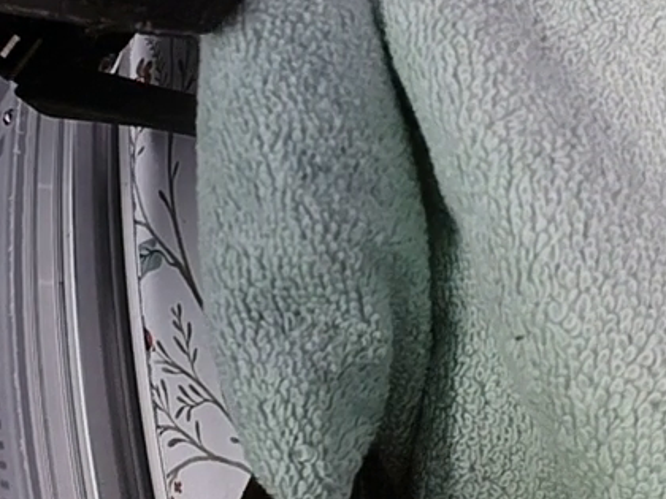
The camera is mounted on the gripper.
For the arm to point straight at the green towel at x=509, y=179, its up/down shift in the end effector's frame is 5.8 centimetres up.
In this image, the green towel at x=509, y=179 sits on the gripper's right.
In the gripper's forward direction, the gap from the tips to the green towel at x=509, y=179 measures 0.6 centimetres.
